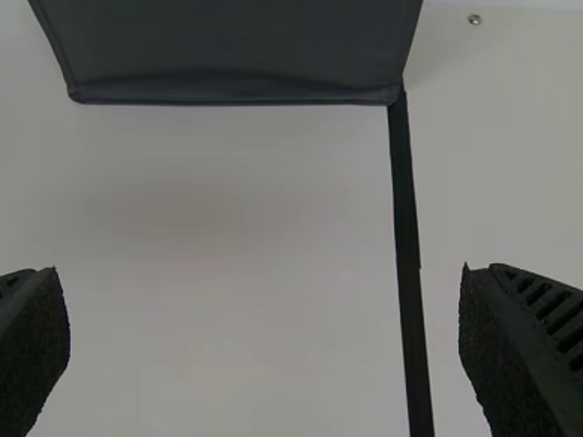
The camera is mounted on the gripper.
Of pixel [111, 334] and pixel [480, 32], which sits deeper in the scene?

pixel [480, 32]

Range to pixel [547, 312], in centimetres?

9.6

Along the viewing direction, how far away is pixel [537, 219], in centimetres?

49.1

Taking depth into account, what's the distance between pixel [522, 86] and pixel [179, 265], in centimetres?

36.0

Tell me the distance from the camera to pixel [522, 86]. Answer in centimetres.

55.8

Looking at this photo, what's the depth of pixel [179, 265], in centimetres?

46.4

